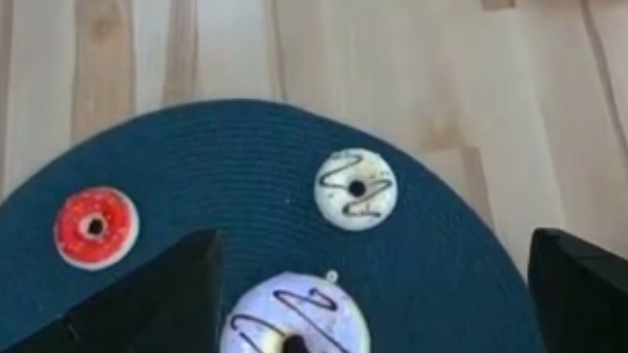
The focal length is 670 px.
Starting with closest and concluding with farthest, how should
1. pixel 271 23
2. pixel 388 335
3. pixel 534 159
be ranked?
1. pixel 388 335
2. pixel 534 159
3. pixel 271 23

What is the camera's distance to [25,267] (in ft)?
1.342

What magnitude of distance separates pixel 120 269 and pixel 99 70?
0.457 feet

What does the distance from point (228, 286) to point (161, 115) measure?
0.120 m

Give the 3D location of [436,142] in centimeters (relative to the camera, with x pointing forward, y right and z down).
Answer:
(42.6, 7.8, -2.2)

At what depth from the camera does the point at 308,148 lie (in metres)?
0.422

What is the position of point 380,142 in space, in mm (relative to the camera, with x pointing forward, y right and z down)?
(421, 42, -22)

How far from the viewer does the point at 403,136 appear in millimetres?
427

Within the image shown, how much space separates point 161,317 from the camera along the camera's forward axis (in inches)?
2.99

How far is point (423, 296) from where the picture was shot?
39.3cm

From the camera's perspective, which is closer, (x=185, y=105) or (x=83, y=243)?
(x=83, y=243)

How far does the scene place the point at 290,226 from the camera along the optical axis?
16.07 inches

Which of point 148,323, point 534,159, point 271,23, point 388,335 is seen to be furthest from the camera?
point 271,23

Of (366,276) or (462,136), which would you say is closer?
(366,276)

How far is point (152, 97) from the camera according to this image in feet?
1.457

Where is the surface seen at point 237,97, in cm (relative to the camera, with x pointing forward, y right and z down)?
(44.1, -5.1, -5.3)

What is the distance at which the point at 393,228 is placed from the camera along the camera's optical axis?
0.405 m

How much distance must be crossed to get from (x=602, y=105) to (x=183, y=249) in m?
0.392

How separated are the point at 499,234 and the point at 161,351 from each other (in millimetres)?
355

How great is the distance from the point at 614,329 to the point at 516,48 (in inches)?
15.30

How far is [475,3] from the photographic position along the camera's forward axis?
45.3 cm

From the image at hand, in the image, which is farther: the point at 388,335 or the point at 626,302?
the point at 388,335

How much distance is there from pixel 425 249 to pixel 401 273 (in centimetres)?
2.1
